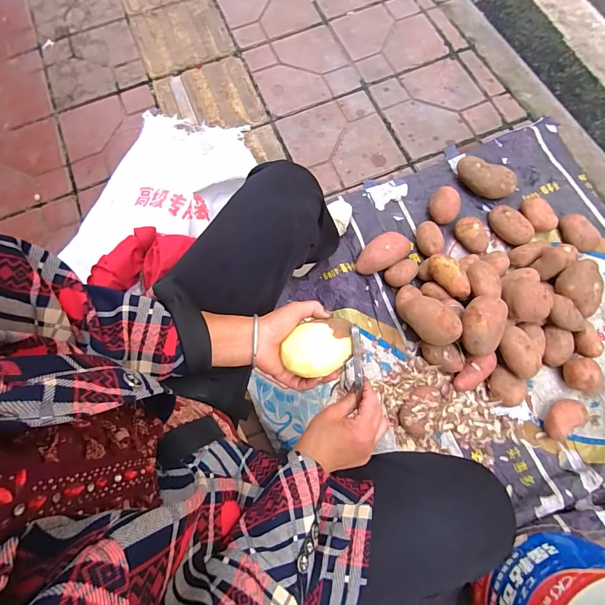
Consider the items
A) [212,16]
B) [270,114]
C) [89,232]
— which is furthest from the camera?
[212,16]

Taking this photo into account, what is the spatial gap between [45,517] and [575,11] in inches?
69.01

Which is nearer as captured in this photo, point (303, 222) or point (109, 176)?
point (303, 222)

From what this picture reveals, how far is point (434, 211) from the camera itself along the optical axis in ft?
2.856

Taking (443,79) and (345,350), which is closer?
(345,350)

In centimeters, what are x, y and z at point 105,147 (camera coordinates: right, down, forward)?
(-57.4, -45.1, 101.7)

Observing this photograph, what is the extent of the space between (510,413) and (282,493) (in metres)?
0.596

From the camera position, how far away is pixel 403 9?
111.6 centimetres

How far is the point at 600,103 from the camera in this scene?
1.042 meters

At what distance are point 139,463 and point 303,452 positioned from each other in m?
0.197

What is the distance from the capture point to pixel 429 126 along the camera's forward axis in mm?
993

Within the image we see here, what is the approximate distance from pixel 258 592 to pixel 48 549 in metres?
0.202

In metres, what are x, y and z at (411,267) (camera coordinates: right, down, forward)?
(0.259, -0.082, 0.827)

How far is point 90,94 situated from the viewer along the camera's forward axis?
1.076 m

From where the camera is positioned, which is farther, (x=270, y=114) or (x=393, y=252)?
(x=270, y=114)

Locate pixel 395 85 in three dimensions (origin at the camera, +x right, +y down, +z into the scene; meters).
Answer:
(0.276, -0.643, 1.032)

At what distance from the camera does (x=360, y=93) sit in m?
1.036

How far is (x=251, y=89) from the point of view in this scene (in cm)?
106.0

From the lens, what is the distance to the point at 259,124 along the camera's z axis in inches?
40.40

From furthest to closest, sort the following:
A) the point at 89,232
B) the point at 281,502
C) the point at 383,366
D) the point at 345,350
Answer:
the point at 89,232
the point at 383,366
the point at 345,350
the point at 281,502

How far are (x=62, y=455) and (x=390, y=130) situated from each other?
106.1cm

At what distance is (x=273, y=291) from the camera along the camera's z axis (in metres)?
0.465

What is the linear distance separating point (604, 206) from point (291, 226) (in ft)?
2.932
